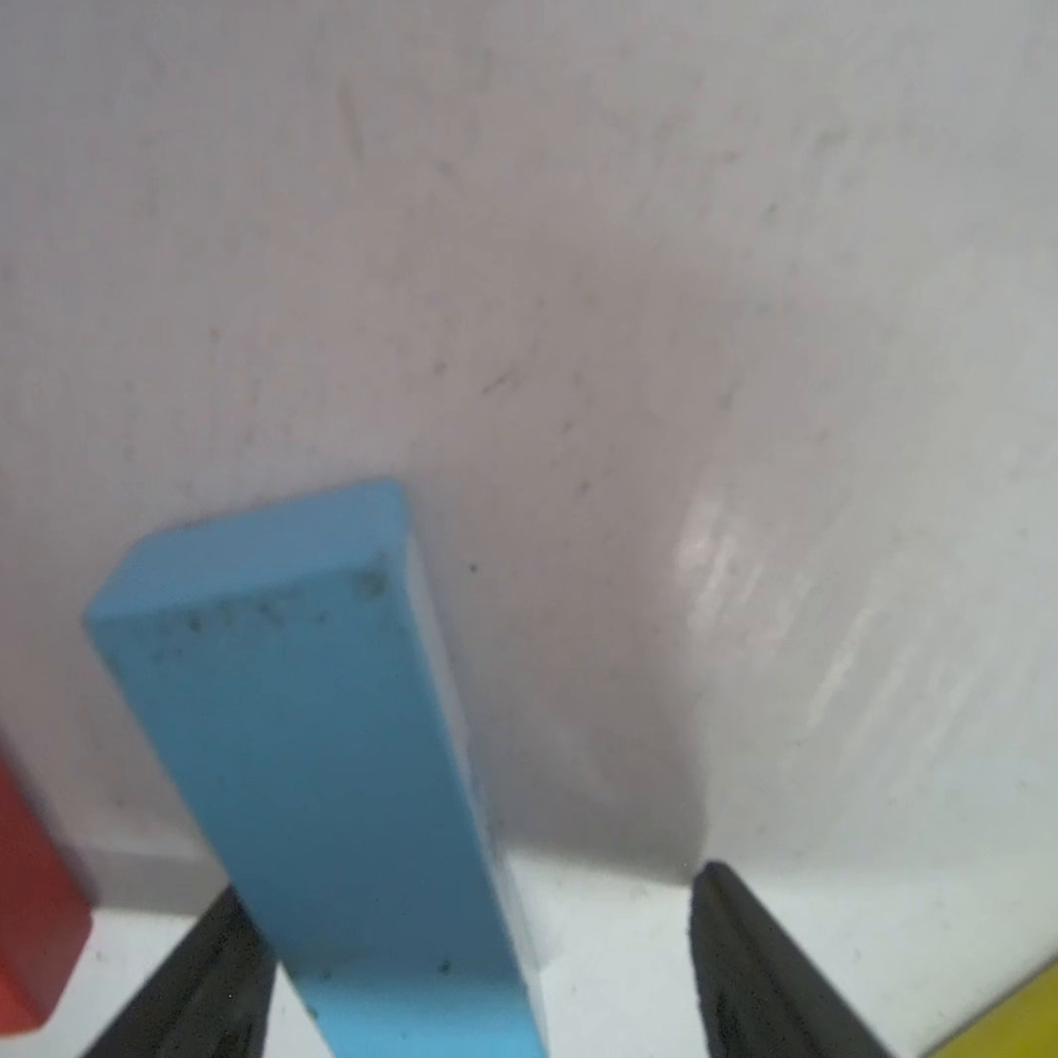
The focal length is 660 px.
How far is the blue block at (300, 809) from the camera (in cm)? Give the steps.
Real size ≈ 2.9 cm
Opposite edges: (205, 837), (468, 762)
Apparent size = √((468 - 205)² + (837 - 762)²) = 273 px
Distance from the camera = focal length × real size / apparent size = 660 × 2.9 / 273 = 7.0 cm
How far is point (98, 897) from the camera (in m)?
0.10
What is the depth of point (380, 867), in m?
0.07
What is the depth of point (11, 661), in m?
0.08
